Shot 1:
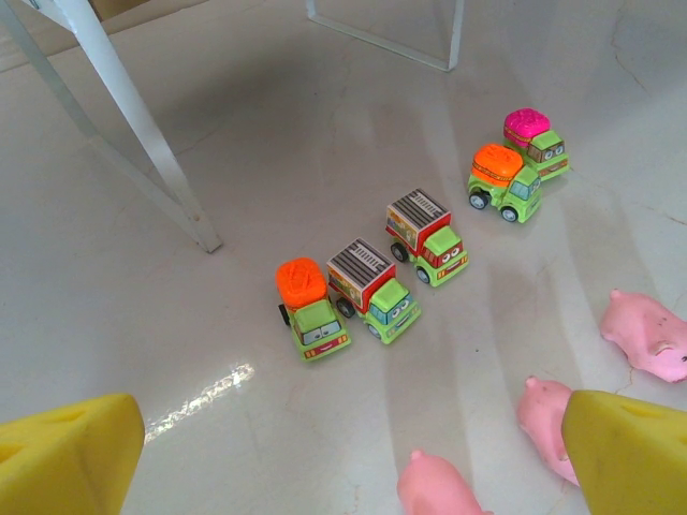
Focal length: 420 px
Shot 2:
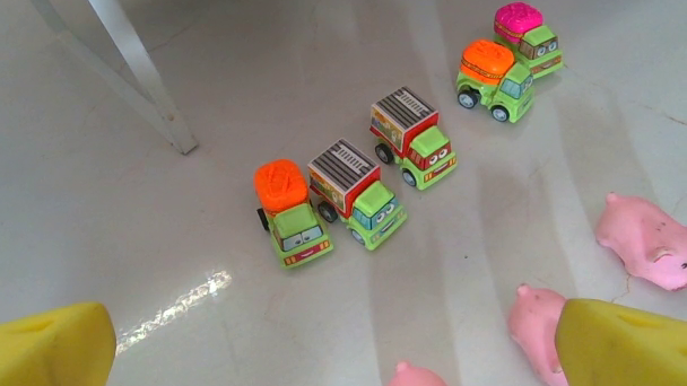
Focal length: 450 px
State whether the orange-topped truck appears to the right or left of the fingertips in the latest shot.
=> right
